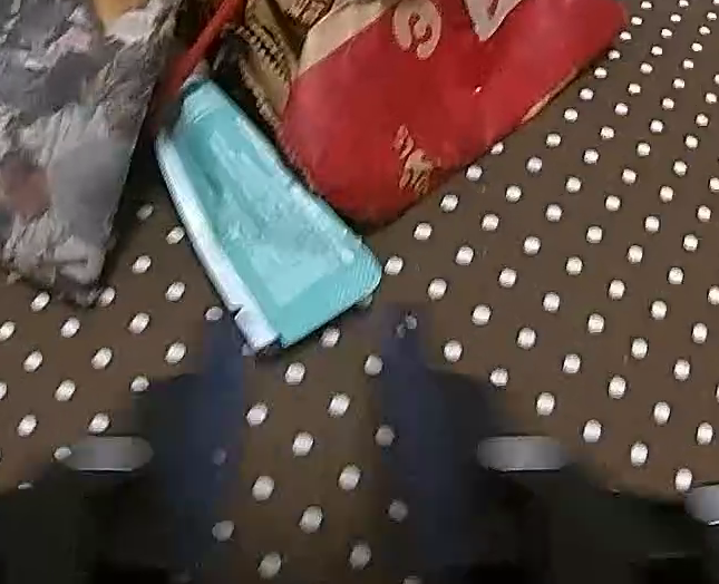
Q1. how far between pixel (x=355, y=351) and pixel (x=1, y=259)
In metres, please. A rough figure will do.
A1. around 0.09 m

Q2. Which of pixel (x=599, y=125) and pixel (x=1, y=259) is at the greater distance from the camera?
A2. pixel (x=599, y=125)

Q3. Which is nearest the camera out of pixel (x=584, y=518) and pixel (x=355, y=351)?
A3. pixel (x=584, y=518)

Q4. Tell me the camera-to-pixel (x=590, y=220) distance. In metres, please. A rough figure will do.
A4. around 0.17 m

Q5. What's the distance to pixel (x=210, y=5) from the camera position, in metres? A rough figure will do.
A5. around 0.15 m

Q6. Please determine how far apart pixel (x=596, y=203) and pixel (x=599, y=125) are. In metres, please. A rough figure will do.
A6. around 0.03 m

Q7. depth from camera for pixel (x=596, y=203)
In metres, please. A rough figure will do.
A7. around 0.17 m

